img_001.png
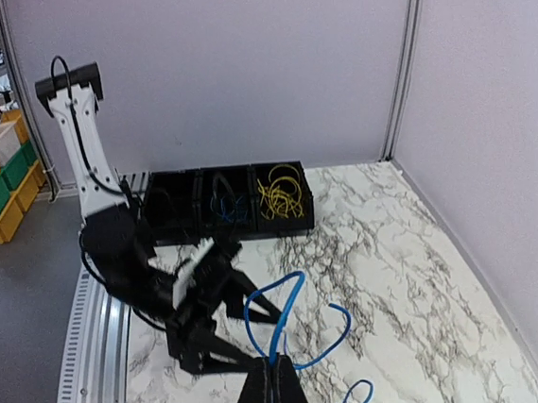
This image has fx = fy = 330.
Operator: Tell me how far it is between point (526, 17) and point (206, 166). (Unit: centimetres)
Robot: 86.3 centimetres.
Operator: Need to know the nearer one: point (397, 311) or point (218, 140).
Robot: Point (397, 311).
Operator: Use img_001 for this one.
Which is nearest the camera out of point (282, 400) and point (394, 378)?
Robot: Point (282, 400).
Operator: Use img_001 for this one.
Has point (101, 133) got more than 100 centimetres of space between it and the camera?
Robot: No.
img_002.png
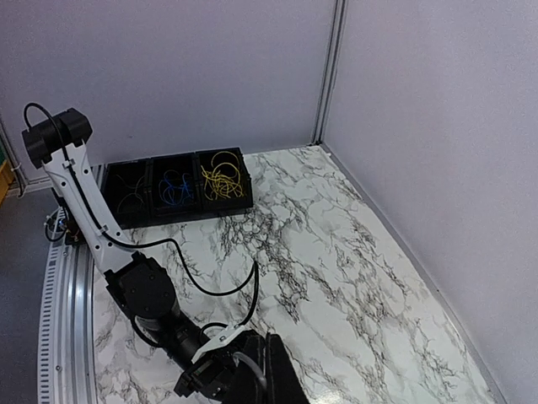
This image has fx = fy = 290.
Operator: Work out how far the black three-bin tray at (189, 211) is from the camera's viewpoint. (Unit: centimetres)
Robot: 65.3 centimetres.
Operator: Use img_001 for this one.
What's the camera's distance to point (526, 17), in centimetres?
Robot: 39.3 centimetres.
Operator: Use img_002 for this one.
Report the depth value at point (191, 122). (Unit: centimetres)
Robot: 83.6 centimetres.
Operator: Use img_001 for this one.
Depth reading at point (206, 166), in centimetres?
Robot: 92.0 centimetres.
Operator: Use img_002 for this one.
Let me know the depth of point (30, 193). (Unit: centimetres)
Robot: 68.8 centimetres.
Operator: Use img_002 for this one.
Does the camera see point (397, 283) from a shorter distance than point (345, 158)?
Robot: Yes.
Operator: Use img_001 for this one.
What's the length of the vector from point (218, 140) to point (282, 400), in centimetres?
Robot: 85.0 centimetres.
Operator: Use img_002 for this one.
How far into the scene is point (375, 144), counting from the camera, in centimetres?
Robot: 73.9 centimetres.
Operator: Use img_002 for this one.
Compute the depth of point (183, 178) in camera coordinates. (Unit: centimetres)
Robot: 71.4 centimetres.
